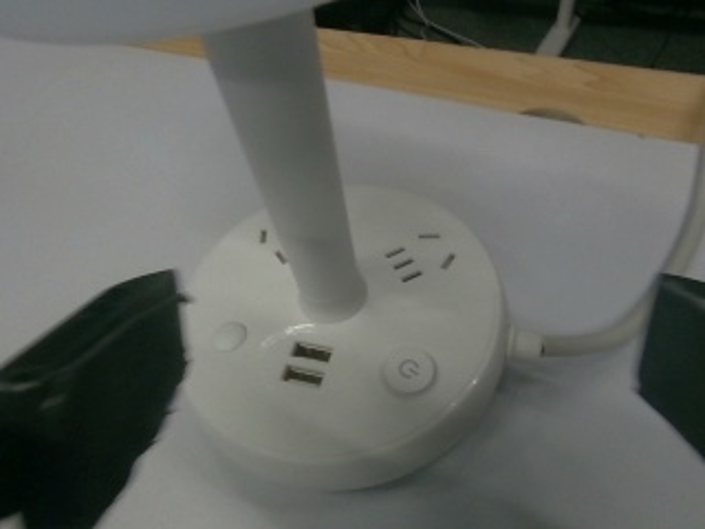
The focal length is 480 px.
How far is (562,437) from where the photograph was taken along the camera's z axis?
0.156 m

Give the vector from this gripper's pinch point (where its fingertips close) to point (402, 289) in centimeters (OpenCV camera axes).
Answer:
(0.6, 0.2, 5.3)

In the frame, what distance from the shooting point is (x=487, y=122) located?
0.865 feet

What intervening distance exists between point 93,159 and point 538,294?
0.265 metres

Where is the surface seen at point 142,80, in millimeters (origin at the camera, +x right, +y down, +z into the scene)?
(-152, -133, 347)

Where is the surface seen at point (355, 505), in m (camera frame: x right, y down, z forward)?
(0.001, 0.077, 0.152)

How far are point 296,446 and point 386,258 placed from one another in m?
0.071

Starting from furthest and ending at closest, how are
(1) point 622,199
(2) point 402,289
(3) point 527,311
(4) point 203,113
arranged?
(4) point 203,113 > (1) point 622,199 > (3) point 527,311 > (2) point 402,289

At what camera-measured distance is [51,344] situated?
0.063 meters

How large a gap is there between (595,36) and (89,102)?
141.7 centimetres

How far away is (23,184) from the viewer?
0.288m

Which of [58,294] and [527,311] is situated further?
[58,294]

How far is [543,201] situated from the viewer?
8.75 inches

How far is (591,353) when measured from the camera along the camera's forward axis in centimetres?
16.3

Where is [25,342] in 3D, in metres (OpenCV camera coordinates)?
(-0.144, 0.035, 0.212)

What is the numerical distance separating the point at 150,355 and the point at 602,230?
0.646 feet

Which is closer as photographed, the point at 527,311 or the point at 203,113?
the point at 527,311

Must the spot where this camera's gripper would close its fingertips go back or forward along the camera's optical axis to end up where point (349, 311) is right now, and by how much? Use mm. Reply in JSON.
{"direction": "forward", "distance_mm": 48}

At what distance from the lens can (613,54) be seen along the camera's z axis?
1.264 meters

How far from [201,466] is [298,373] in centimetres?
5.2

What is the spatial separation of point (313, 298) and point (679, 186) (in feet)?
0.593

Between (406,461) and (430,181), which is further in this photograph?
(430,181)

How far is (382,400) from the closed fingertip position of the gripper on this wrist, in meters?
0.045

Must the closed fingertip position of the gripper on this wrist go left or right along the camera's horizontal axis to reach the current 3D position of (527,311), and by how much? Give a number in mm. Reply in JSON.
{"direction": "right", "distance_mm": 58}

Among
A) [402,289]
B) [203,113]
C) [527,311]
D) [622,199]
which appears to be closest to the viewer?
[402,289]

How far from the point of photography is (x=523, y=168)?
0.237 metres

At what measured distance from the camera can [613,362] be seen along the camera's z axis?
0.170m
